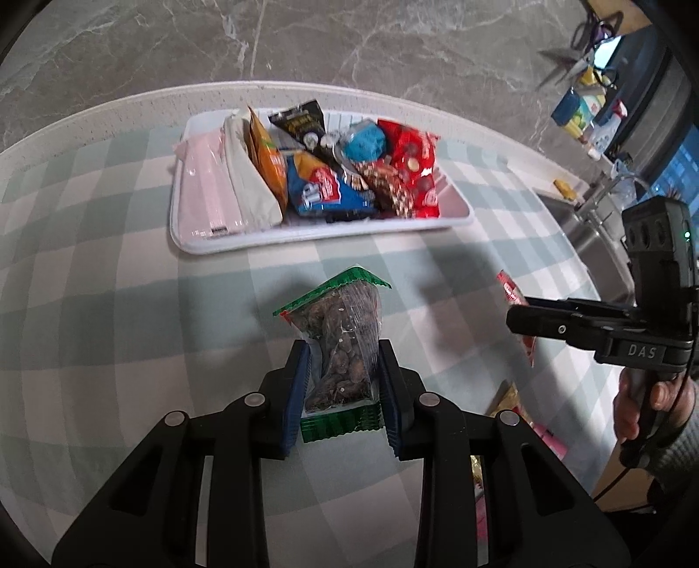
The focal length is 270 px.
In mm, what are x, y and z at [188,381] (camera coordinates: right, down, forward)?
(-91, 60, 135)

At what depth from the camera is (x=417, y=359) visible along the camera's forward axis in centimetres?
18.5

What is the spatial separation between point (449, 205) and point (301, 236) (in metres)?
0.18

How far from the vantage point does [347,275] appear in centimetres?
13.1

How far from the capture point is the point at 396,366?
0.321ft

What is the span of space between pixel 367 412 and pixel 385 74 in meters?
0.38

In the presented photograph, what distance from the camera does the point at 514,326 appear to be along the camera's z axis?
147mm

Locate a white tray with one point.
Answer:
[455,214]

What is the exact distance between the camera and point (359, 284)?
127 mm

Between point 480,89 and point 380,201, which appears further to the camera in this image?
point 480,89

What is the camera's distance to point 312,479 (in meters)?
0.13

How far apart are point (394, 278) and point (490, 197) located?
262mm

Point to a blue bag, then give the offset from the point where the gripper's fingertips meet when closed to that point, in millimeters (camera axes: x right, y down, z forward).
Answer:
(319, 188), offset (-15, -99, 52)

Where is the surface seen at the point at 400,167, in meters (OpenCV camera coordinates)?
(0.057, -0.110, 0.242)

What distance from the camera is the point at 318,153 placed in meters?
0.22

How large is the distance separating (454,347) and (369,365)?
122 millimetres

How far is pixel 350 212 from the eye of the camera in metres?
0.19

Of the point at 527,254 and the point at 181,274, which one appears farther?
the point at 527,254
